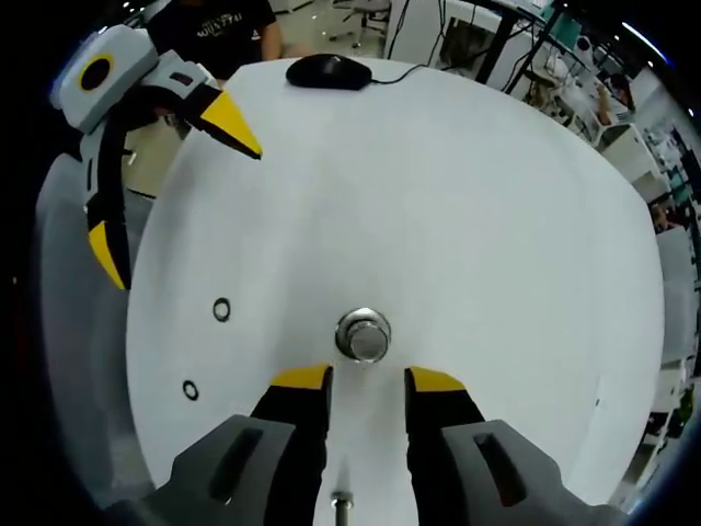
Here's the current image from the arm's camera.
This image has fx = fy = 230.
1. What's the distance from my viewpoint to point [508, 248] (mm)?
182 mm.
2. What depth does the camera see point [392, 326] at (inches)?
6.4 in.
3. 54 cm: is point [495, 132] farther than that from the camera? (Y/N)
N.
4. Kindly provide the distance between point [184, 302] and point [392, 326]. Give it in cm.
17.6 cm.
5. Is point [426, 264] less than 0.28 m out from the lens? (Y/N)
Y.
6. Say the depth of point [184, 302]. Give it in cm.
15.8 cm.
